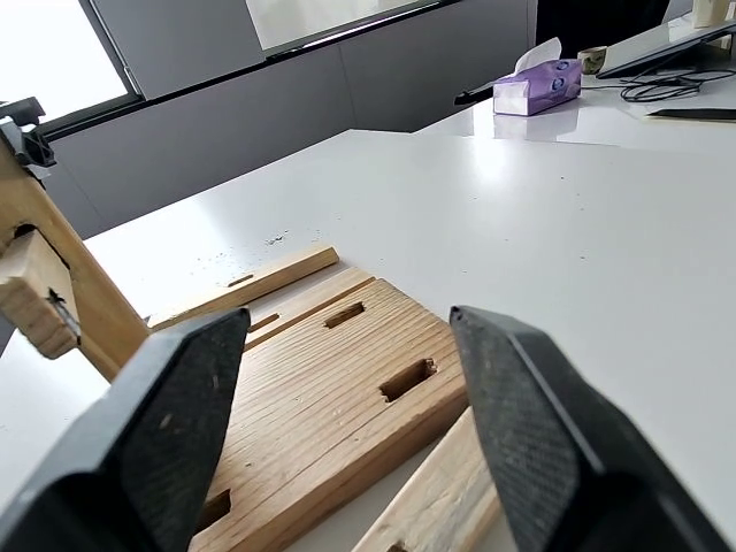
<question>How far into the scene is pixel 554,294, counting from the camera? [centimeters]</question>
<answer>26.5 centimeters</answer>
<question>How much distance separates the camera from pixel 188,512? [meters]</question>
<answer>0.075 meters</answer>
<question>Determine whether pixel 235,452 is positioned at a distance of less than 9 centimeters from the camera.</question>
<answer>no</answer>
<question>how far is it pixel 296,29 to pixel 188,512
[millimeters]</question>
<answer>1768 millimeters</answer>
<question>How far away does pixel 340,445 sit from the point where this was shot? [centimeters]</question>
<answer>18.5 centimeters</answer>
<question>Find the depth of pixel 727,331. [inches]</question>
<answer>8.0 inches</answer>
